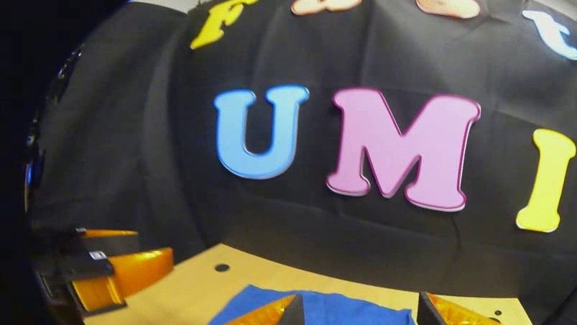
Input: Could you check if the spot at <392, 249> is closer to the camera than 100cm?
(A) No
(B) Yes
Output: B
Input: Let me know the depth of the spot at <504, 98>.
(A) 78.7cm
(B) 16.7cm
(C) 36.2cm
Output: C
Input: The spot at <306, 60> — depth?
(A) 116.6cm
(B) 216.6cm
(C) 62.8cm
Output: C
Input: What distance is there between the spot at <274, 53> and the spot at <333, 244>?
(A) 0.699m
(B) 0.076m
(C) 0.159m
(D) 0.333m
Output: A
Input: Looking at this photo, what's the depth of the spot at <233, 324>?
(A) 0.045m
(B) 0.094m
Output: B
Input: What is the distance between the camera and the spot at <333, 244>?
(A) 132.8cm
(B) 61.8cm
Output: B
